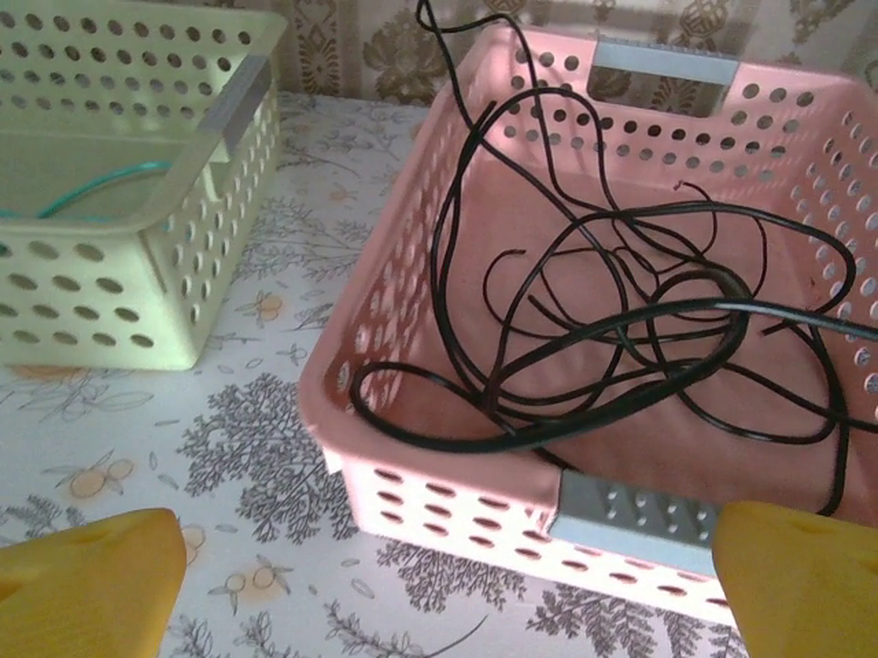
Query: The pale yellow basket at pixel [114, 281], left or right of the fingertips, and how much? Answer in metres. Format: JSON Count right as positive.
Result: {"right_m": -0.117}
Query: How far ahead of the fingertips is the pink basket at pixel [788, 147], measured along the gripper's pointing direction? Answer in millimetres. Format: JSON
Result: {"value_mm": 259}
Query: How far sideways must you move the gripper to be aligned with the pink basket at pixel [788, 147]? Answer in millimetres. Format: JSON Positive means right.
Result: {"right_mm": 205}
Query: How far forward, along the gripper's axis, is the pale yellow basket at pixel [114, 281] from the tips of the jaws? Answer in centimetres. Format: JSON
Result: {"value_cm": 10.9}
